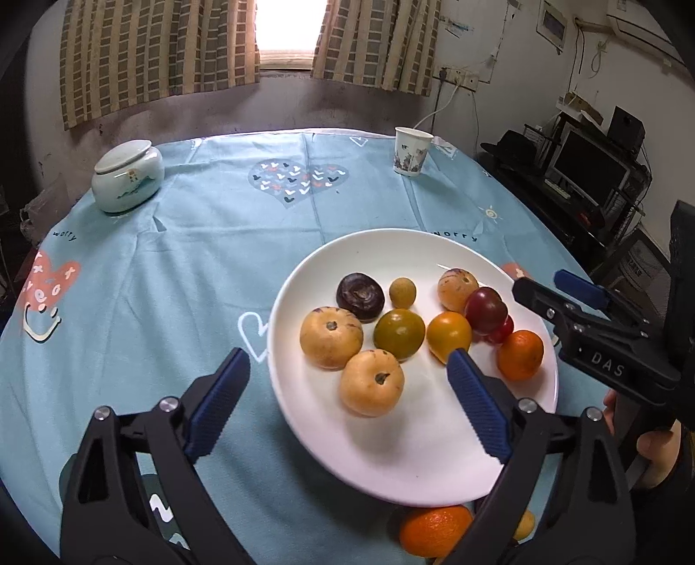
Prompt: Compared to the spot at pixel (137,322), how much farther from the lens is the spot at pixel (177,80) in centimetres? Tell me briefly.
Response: The spot at pixel (177,80) sits 36.4 centimetres further back.

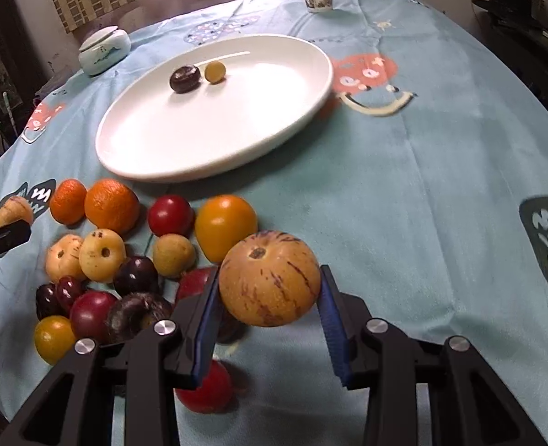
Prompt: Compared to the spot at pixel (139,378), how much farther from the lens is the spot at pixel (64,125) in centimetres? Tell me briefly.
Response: The spot at pixel (64,125) sits 31.5 centimetres further back.

